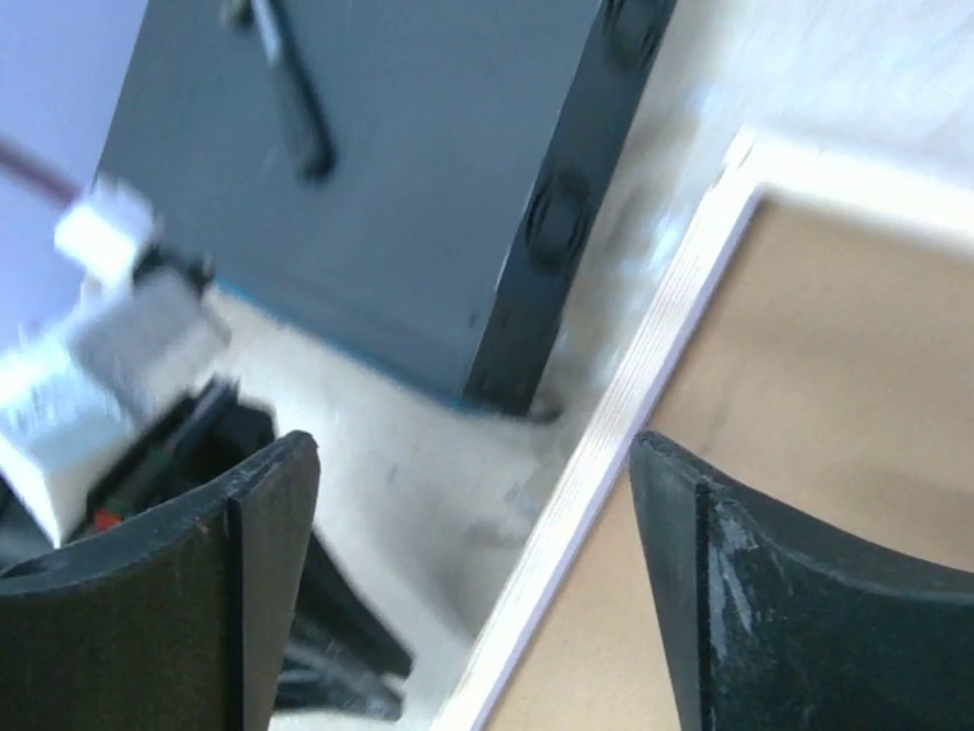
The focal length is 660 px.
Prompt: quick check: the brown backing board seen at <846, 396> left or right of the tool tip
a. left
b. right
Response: b. right

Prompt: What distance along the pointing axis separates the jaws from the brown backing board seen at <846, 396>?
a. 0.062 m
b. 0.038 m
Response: b. 0.038 m

